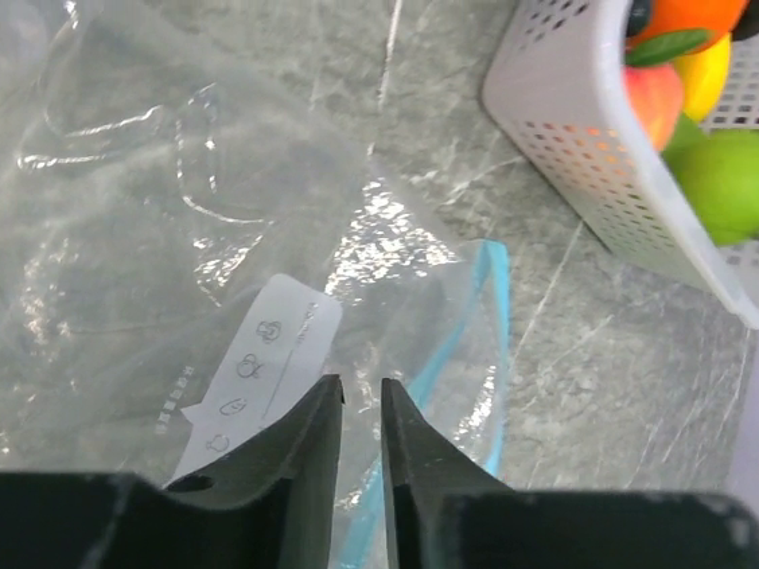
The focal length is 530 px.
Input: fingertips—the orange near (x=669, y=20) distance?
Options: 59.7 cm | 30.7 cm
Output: 30.7 cm
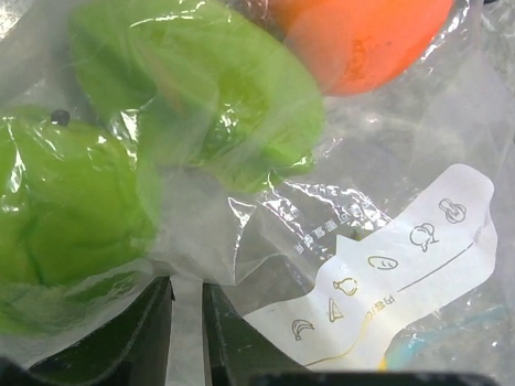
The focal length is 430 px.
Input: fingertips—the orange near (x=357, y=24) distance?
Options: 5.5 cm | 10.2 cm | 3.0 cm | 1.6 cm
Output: 10.2 cm
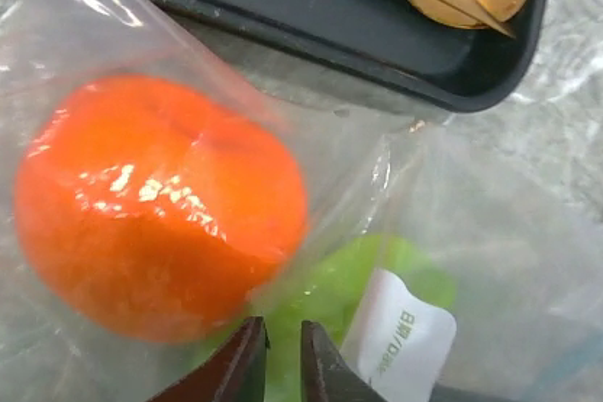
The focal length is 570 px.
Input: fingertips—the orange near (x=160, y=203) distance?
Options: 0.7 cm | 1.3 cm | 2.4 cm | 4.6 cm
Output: 4.6 cm
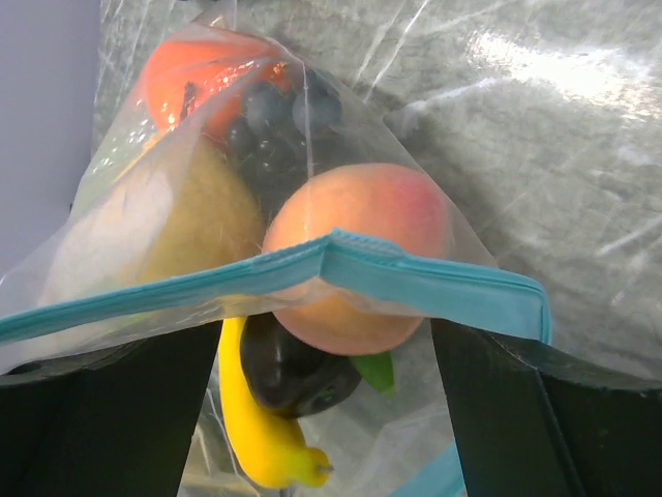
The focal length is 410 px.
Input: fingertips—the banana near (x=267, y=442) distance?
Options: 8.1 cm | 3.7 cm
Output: 8.1 cm
